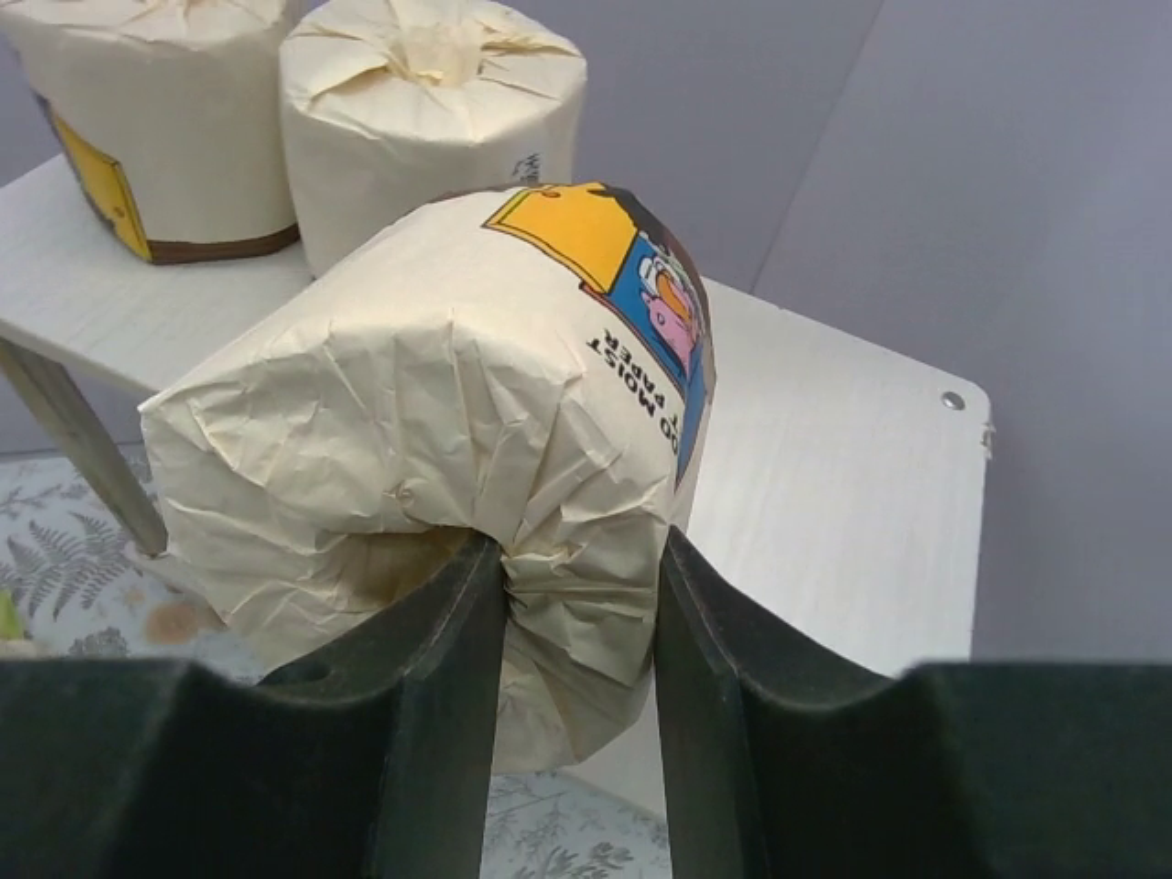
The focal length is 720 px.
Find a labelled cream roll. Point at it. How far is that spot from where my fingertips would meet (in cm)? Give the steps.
Where the fingertips would meet: pixel (580, 540), depth ~ 14.9 cm
Labelled cream roll: pixel (416, 101), depth ~ 25.7 cm
Forward = object depth - fingertip depth = 25.7 - 14.9 = 10.8 cm
Right of the fingertips ~ -6.0 cm
Down from the fingertips ~ -14.3 cm
Distance = sqrt(forward**2 + right**2 + down**2) = sqrt(10.8**2 + (-6.0)**2 + (-14.3)**2) = 18.9 cm
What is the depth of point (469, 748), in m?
0.098
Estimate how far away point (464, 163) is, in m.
0.256
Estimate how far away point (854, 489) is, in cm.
32.3
